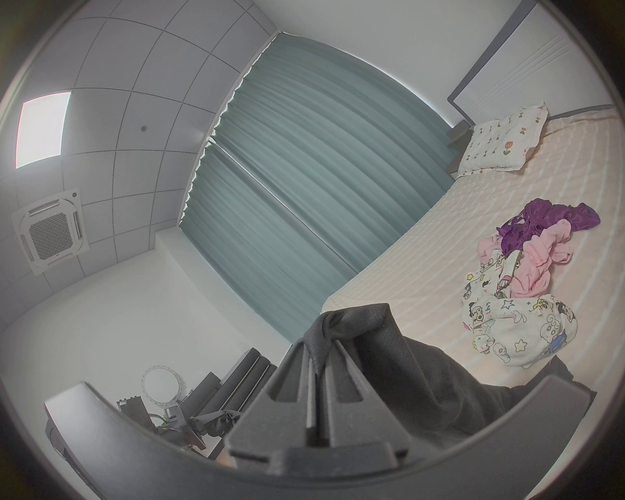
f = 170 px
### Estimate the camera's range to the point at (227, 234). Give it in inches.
86.7 in.

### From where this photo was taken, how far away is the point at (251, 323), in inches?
91.2 in.

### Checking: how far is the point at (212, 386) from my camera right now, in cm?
140.6 cm.

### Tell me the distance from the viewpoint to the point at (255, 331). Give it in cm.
226.7 cm.

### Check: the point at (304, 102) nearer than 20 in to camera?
No.

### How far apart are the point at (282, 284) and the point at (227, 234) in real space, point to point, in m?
1.040 m.

